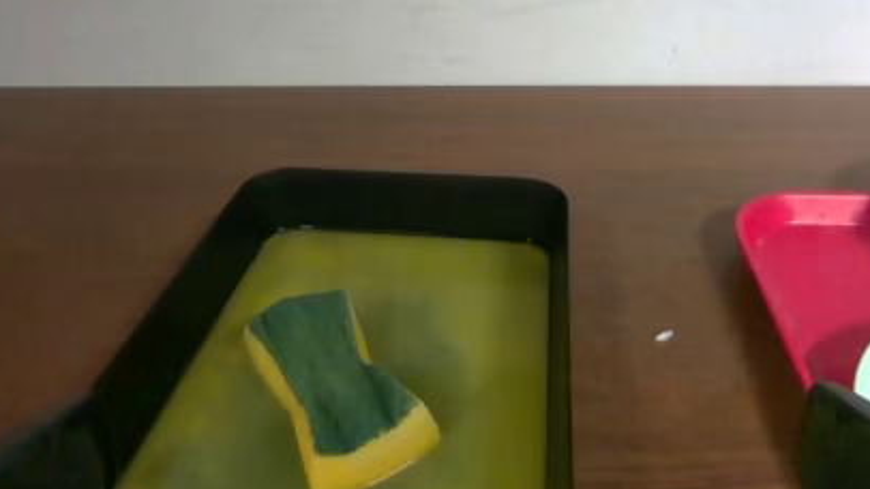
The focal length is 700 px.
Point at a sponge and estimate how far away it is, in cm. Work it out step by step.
Location: (335, 393)
Edges: (302, 294), (382, 480)
Apparent span = sqrt((382 - 302)**2 + (480 - 294)**2) = 202 px
Physical span ~ 8.8 cm
Distance from the camera = focal length * physical span / apparent span = 700 * 8.8 / 202 = 30.5 cm
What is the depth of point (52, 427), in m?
0.080
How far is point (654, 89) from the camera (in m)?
0.610
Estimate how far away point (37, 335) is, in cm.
35.4
